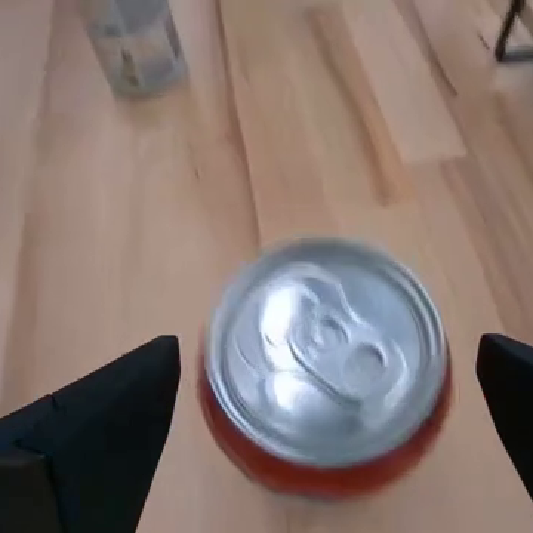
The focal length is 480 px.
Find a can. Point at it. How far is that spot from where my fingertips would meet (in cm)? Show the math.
Where the fingertips would meet: at (336, 350), depth ≈ 10.9 cm
Can: at (324, 384), depth ≈ 10.4 cm
Forward = object depth − fingertip depth = 10.4 − 10.9 = -0.5 cm
Right of the fingertips ≈ -0.3 cm
Down from the fingertips ≈ 0.6 cm
Distance = √(forward² + right² + down²) = √((-0.5)² + (-0.3)² + 0.6²) = 0.8 cm
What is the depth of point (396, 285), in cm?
11.6
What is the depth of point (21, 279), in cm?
26.8
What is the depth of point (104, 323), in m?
0.25
